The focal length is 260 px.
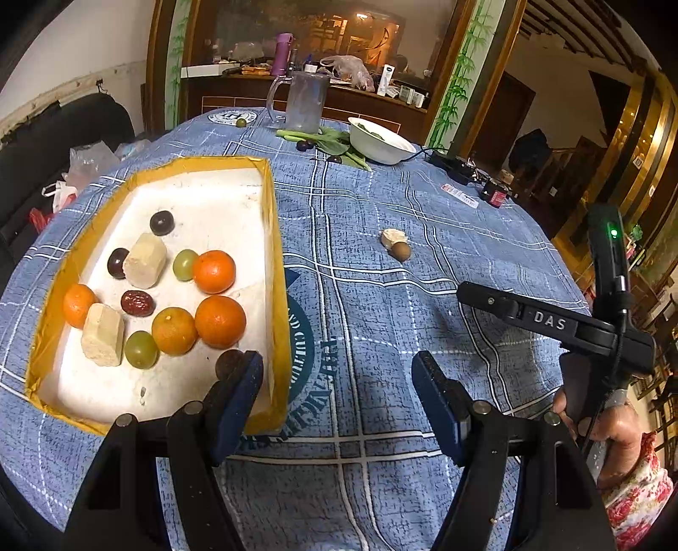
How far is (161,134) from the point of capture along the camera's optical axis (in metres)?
0.877

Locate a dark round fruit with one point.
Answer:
(228, 363)

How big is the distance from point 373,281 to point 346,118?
1071mm

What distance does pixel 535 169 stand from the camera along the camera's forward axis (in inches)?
92.30

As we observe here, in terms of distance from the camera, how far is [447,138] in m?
1.190

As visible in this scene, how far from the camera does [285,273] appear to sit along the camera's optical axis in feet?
0.738

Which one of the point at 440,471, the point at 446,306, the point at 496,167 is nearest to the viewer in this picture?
the point at 440,471

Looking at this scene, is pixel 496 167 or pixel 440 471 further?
pixel 496 167

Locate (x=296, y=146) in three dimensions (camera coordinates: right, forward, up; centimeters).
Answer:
(-7.7, 43.5, 26.2)

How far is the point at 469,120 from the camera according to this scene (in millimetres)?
1027

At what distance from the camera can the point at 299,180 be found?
0.346 m

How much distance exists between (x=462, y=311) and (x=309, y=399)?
0.586ft

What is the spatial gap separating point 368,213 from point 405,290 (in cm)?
12.7

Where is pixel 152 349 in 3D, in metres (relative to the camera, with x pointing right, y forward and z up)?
(-0.123, 0.137, -0.043)

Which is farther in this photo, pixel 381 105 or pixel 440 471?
pixel 381 105

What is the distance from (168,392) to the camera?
5.21 inches

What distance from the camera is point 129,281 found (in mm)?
170

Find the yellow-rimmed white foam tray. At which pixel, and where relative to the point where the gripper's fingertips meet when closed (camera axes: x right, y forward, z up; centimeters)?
[271,237], offset (-5.0, 6.1, 7.1)

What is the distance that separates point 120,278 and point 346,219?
257 millimetres
